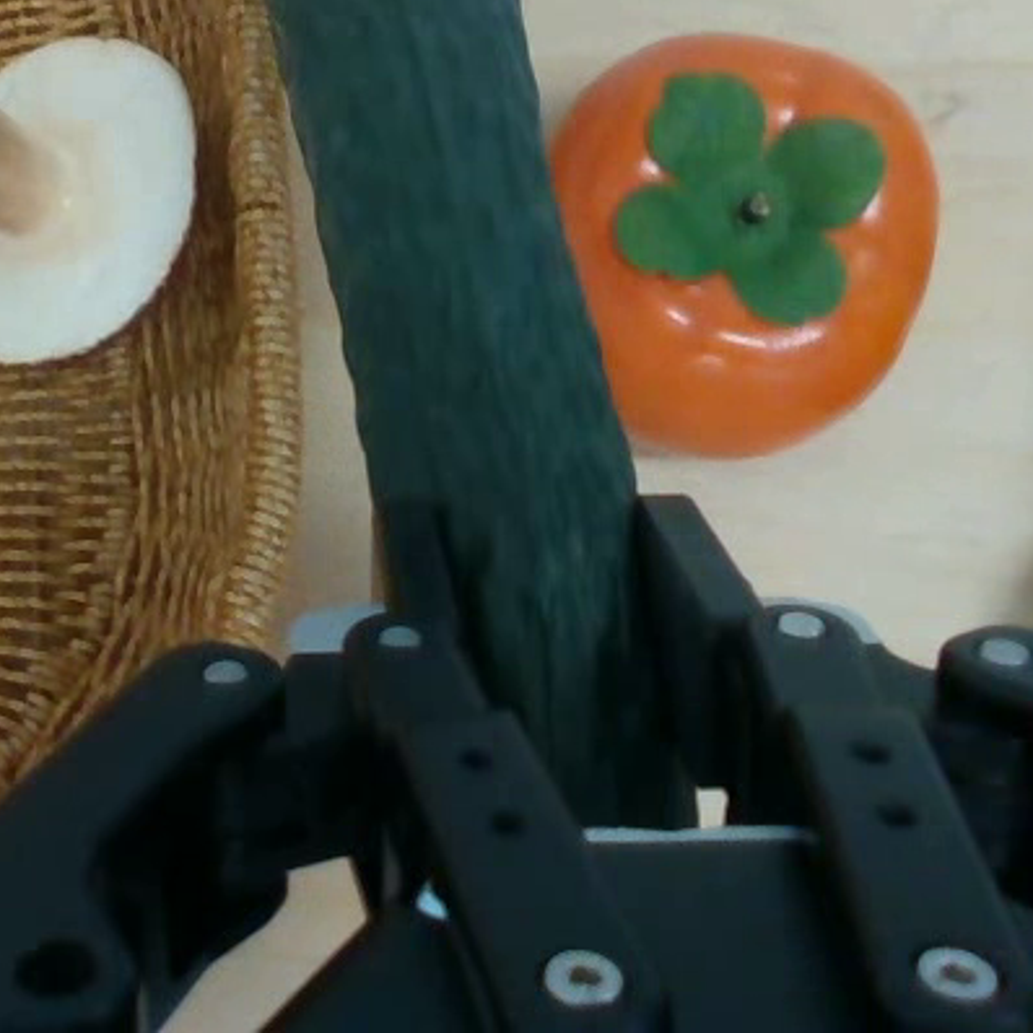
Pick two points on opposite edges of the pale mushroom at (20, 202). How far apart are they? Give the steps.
Physical span ≈ 6.7 cm
Opposite edges: (7, 69), (37, 361)
Span in pixels = √((37 - 7)² + (361 - 69)²) = 294 px
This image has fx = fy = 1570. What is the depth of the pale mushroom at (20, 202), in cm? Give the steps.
Distance = focal length × physical span / span in pixels = 1570 × 6.7 / 294 = 35.8 cm
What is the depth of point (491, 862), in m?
0.105
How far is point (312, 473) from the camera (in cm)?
35.7
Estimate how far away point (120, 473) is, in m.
0.359
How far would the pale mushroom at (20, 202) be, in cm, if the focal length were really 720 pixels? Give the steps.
Distance = focal length × physical span / span in pixels = 720 × 6.7 / 294 = 16.4 cm
